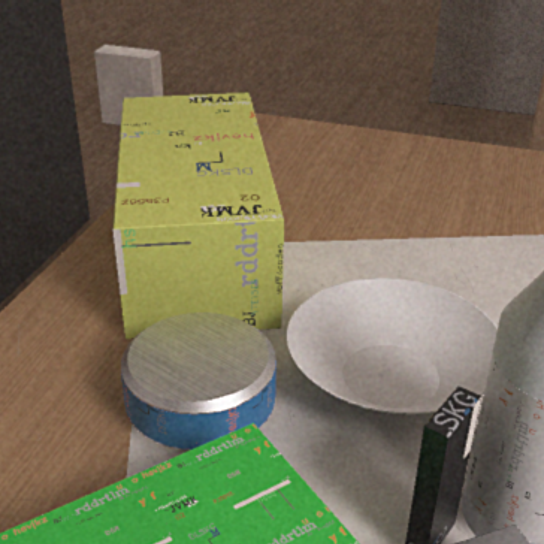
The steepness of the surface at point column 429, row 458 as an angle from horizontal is 90 deg.
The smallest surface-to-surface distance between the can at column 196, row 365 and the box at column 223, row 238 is 0.8 inches.
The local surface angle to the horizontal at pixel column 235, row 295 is 90 deg.
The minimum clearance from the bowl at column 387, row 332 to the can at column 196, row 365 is 0.3 inches.
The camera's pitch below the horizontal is 33 deg.
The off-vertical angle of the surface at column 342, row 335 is 53 deg.
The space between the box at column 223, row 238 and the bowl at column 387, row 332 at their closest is 0.7 inches.
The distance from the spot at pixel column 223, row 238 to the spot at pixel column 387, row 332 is 4.7 inches.
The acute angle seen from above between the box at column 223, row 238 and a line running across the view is 83 deg.
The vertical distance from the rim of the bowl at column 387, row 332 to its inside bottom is 1.1 inches.
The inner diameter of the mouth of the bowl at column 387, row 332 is 4.8 inches.
